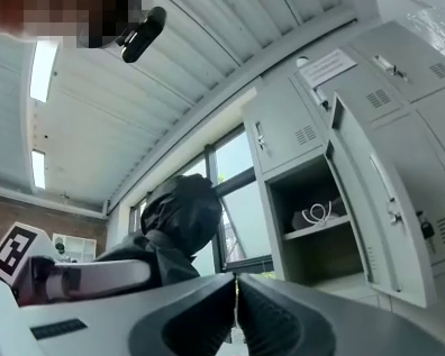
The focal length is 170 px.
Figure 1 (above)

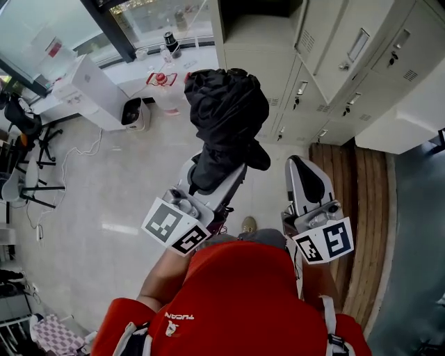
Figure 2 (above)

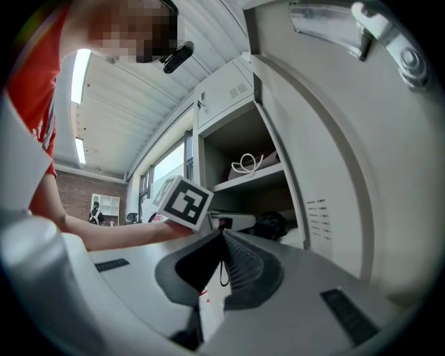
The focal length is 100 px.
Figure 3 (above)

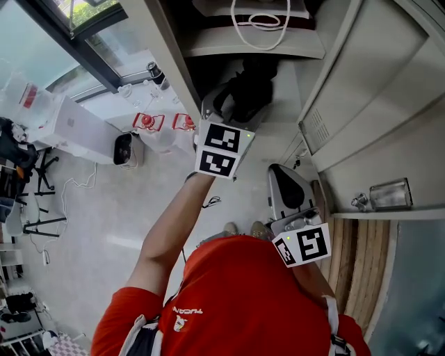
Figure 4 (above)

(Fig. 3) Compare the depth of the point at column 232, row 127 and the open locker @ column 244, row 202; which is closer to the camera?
the point at column 232, row 127
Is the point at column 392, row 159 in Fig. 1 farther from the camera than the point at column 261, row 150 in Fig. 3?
no
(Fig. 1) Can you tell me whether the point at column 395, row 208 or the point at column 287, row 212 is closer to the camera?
the point at column 395, row 208
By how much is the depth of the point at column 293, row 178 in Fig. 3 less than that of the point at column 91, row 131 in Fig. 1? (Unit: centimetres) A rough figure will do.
199 cm
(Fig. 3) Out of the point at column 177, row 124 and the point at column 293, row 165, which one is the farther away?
the point at column 177, row 124
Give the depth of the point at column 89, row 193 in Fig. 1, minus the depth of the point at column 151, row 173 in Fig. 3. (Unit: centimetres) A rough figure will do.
98 cm
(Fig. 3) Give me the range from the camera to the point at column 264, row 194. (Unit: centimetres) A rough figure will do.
roughly 59 cm
